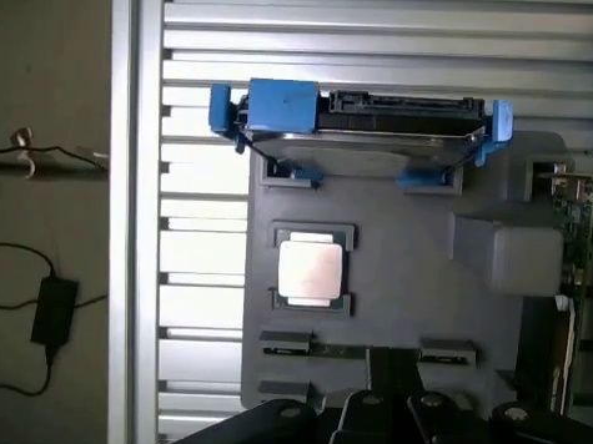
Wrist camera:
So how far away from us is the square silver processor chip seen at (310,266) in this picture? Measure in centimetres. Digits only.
32.9
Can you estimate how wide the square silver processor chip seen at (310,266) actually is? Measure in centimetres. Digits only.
4.2
